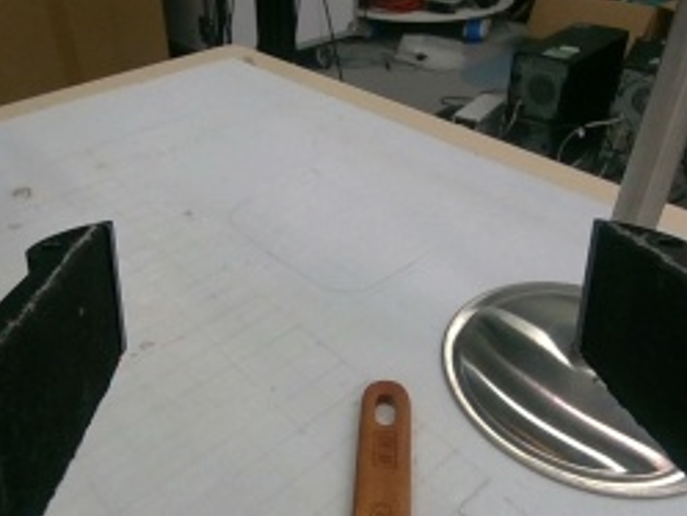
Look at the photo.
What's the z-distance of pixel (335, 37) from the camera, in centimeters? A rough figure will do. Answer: 266 cm
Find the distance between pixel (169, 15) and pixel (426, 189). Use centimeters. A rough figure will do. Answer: 218 cm
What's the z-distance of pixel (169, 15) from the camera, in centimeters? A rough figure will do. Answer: 232 cm
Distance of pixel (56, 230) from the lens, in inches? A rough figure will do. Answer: 17 in
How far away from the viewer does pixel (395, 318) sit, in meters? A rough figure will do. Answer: 0.37 m
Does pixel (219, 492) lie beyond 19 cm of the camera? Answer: yep
